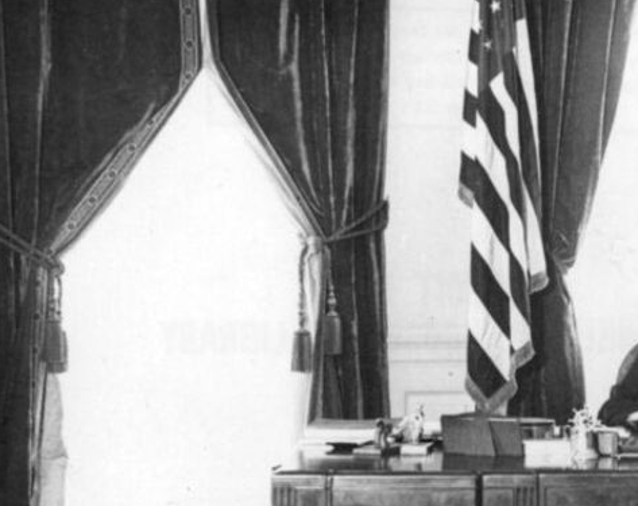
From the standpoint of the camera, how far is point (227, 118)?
234 inches

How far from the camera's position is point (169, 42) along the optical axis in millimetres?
5691

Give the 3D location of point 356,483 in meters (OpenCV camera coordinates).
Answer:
(0.10, 0.58, 3.43)

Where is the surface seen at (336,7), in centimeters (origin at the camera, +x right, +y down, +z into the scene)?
(8, -104, 578)

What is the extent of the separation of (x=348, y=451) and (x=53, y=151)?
7.75 feet

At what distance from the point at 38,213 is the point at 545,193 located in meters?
2.08

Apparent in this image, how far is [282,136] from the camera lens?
18.9 ft

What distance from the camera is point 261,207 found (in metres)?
5.95

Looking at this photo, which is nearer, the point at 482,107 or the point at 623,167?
the point at 482,107

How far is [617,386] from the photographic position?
466 centimetres

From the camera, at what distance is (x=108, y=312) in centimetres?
587

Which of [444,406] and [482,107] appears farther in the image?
[444,406]

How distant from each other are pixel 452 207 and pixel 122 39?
1564 mm

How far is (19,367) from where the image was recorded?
220 inches

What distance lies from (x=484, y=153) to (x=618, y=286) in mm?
1427

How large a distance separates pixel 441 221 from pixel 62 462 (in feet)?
6.15

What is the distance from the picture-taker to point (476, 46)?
201 inches

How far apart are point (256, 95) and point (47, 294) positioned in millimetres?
1164

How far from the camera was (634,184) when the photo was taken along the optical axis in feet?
19.6

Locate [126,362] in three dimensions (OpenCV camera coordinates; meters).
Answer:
(-0.80, 0.46, 5.91)
